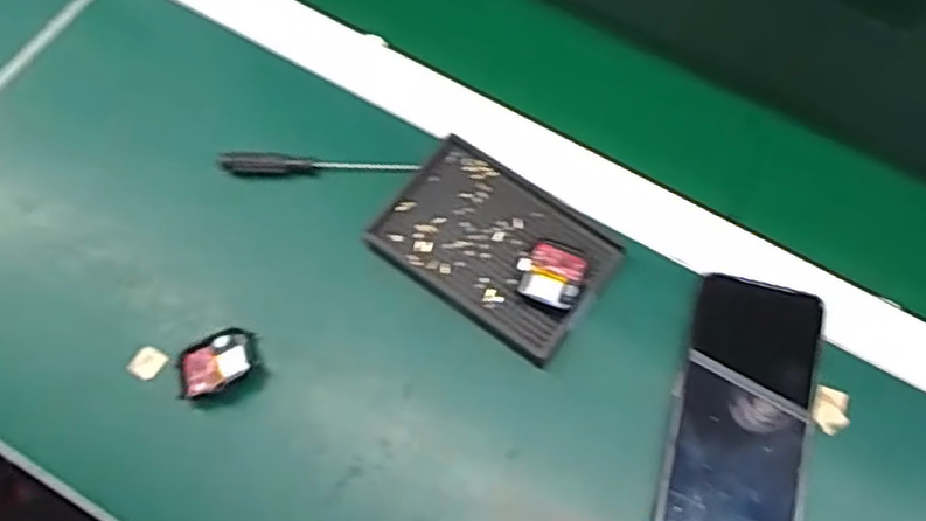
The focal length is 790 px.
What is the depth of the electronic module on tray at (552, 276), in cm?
47.5
